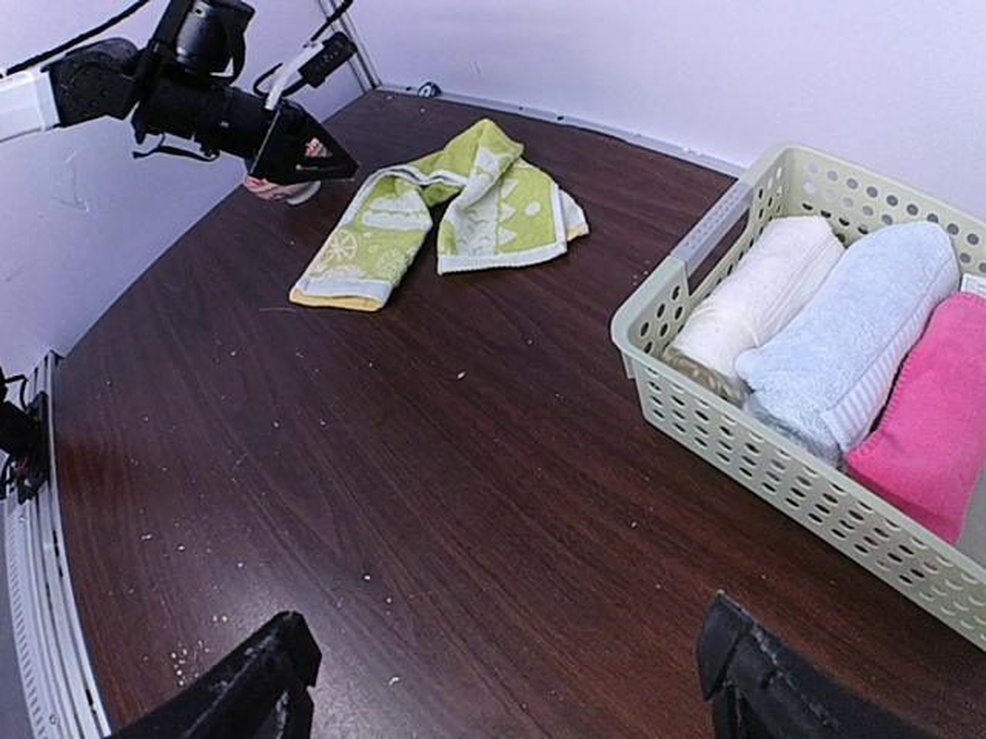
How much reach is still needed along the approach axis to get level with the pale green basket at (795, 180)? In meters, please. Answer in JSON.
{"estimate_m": 0.268}
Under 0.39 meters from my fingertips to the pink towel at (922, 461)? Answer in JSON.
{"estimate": true}
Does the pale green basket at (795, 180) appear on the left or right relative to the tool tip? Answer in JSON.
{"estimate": "right"}
